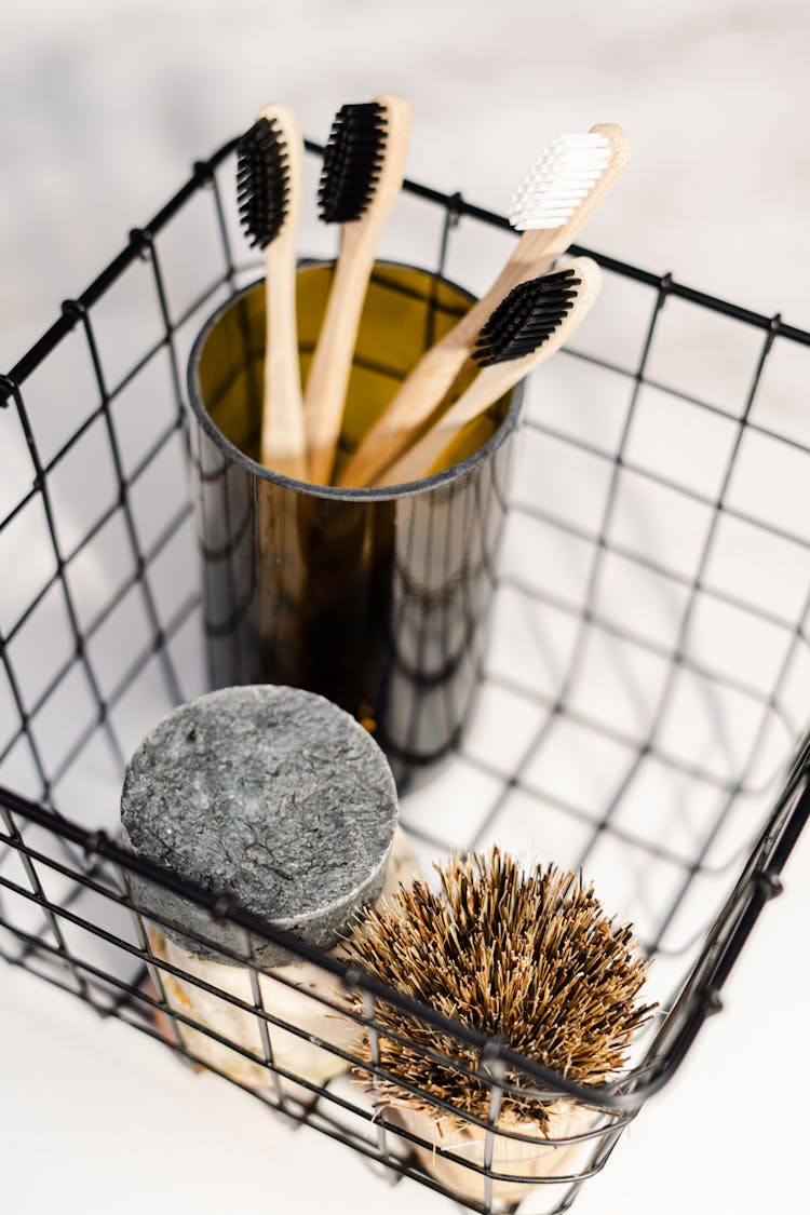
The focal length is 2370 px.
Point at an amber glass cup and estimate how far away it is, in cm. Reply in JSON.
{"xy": [338, 544], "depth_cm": 49.0}
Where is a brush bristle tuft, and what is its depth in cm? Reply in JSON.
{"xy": [500, 982], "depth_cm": 44.6}
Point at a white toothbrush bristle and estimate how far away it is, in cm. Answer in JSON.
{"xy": [558, 181], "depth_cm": 46.0}
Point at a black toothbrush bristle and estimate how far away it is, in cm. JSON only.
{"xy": [262, 181], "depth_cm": 48.0}
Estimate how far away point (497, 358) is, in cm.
47.1
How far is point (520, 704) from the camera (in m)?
0.59
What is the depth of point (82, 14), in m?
0.66
